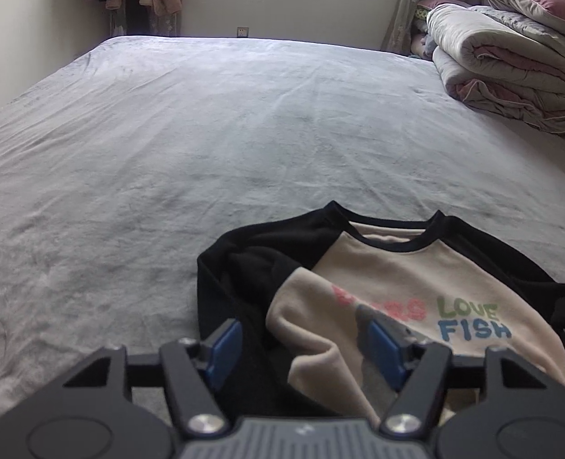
- Measure the straight-line distance from the shirt located at column 406, row 289 to the grey bed located at column 217, row 131.
A. 25 in B. 38 in C. 11 in D. 17 in
- D. 17 in
- Please tell me the depth of the shirt located at column 406, row 289 as seen from the camera.
A. 21 in B. 13 in
- B. 13 in
- From the camera's point of view, is the point at column 254, row 246 or the grey bed located at column 217, row 131 farther away?
A. the grey bed located at column 217, row 131 B. the point at column 254, row 246
- A. the grey bed located at column 217, row 131
- Need to know if the point at column 553, row 91 is further from the camera than the point at column 68, row 69.
A. No B. Yes
- A. No
- Distance of the point at column 564, row 325 from the lens?
A. 18 in B. 33 in C. 59 in D. 10 in
- D. 10 in
- How far off is the point at column 550, row 235 from whoever took this picture?
A. 16 in B. 24 in
- A. 16 in
- Which lies at the greater depth: the point at column 194, row 52 or the point at column 348, row 273?
A. the point at column 194, row 52 B. the point at column 348, row 273
- A. the point at column 194, row 52
- What distance separates the point at column 348, row 273 from the point at column 550, row 235?
A. 9 in B. 3 in C. 14 in D. 5 in
- C. 14 in
